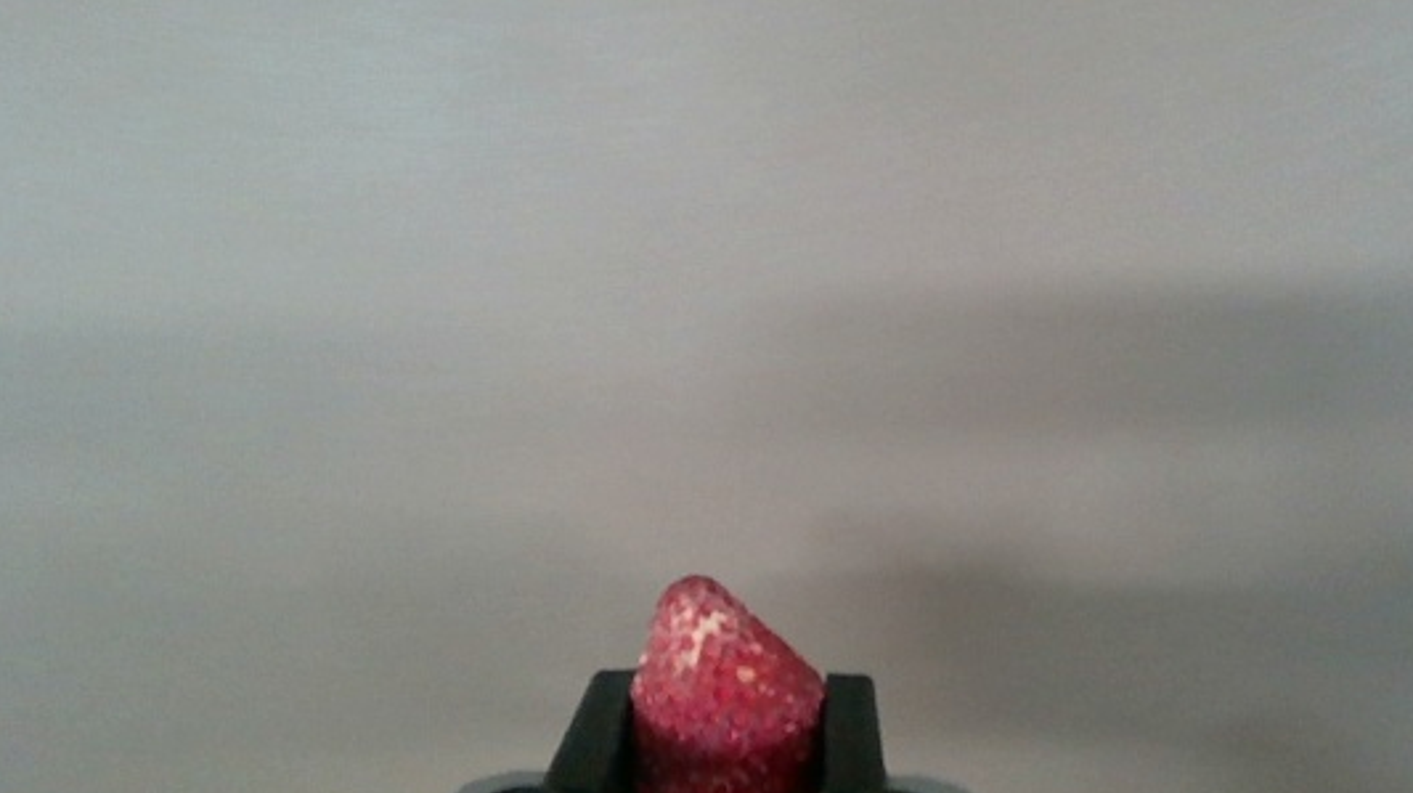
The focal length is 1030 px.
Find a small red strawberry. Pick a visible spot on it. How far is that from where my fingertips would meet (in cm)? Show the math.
Where the fingertips would meet: pixel (737, 735), depth ≈ 16.4 cm
Small red strawberry: pixel (725, 696), depth ≈ 13.7 cm
Ahead = object depth − fingertip depth = 13.7 − 16.4 = -2.7 cm
Right of the fingertips ≈ 0.0 cm
Down from the fingertips ≈ -1.5 cm
Straight-line distance = √(ahead² + right² + down²) = √((-2.7)² + 0.0² + (-1.5)²) = 3.1 cm
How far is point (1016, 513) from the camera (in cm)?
23.0
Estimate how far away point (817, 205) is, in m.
0.223
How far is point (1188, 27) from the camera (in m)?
0.211
